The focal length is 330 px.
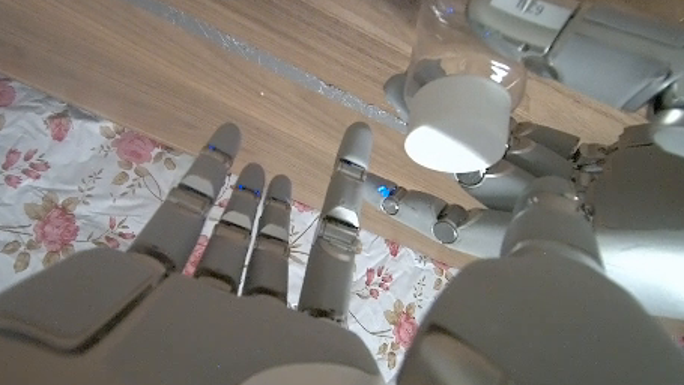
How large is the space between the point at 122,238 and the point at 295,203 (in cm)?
27.5

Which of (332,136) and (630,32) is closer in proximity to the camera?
(630,32)

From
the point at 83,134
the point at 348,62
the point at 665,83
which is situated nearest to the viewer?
the point at 665,83

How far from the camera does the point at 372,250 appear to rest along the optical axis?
62.3cm

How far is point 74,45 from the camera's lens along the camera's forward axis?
1.164 ft

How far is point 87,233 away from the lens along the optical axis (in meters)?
0.437

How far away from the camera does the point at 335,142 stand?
0.414 m

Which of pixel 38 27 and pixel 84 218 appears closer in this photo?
pixel 38 27

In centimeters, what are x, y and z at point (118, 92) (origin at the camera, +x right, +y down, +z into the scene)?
(-29.3, -12.0, 41.1)

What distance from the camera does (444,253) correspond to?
24.94 inches

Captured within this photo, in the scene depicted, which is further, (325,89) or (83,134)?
(83,134)

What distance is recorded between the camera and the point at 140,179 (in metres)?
0.488

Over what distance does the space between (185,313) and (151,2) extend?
0.326 metres

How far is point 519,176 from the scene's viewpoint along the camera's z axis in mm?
182

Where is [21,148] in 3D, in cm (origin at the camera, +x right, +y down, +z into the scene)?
(-45.4, -5.9, 42.5)

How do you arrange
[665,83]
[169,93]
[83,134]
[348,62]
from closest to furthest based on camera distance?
[665,83] → [348,62] → [169,93] → [83,134]

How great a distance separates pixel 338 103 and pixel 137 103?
27.8cm

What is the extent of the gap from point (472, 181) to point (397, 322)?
47.3cm

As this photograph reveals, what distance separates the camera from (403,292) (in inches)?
24.80

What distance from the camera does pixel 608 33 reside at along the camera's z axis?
5.02 inches

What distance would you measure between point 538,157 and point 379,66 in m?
0.168

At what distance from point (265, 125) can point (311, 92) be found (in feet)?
0.300

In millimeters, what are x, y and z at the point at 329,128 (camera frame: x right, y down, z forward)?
(-17, -67, 394)
